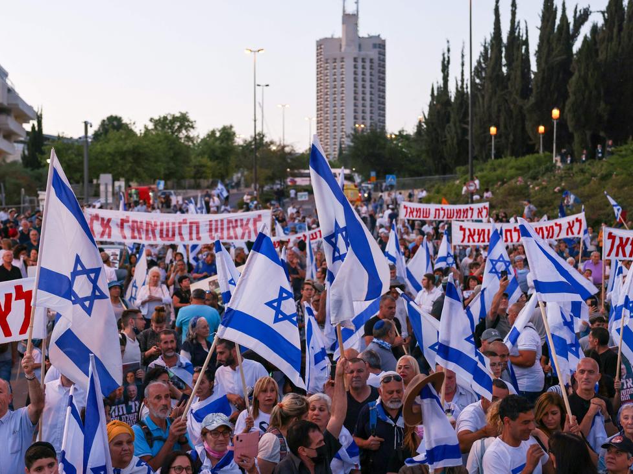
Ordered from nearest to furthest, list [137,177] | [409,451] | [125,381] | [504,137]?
[409,451]
[125,381]
[504,137]
[137,177]

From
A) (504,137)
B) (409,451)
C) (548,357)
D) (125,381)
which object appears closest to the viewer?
(409,451)

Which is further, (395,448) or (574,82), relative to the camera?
(574,82)

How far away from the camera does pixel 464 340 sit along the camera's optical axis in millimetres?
7127

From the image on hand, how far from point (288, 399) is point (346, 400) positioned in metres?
0.41

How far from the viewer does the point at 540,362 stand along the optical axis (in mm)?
8686

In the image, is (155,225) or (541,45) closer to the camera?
(155,225)

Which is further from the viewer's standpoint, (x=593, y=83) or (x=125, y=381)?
(x=593, y=83)

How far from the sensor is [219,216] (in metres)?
15.0

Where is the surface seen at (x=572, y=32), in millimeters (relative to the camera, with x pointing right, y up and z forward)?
(14445, 11548, 52704)

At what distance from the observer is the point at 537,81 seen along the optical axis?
4986cm

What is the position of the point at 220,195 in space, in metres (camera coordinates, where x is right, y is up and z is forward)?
(-3.61, 1.56, 35.20)

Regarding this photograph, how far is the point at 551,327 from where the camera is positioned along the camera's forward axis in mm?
9261

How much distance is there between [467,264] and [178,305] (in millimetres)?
7075

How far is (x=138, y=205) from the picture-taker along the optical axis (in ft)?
124

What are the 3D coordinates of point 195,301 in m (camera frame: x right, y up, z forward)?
(-1.37, -0.74, 10.65)

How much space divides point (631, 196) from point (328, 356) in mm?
25972

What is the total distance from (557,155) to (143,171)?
35.4 meters

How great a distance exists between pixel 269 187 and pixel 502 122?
2774cm

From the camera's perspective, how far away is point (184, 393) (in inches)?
304

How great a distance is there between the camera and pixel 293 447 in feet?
18.4

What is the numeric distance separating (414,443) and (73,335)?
94.8 inches

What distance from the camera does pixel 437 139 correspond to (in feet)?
212
